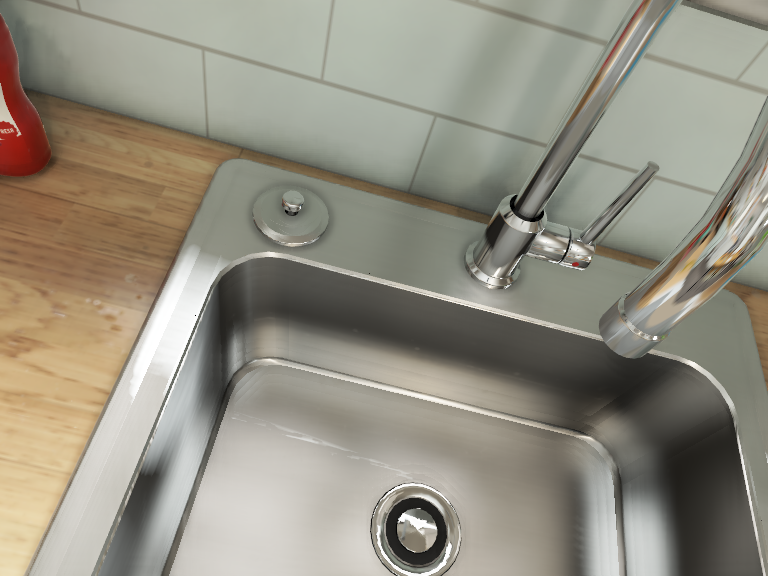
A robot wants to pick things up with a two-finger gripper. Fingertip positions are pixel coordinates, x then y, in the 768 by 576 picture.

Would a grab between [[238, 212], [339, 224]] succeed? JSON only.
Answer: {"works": true}

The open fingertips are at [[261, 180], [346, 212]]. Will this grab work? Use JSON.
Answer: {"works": false, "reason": "slips"}

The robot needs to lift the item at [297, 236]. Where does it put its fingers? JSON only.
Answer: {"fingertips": [[239, 210], [339, 222]]}

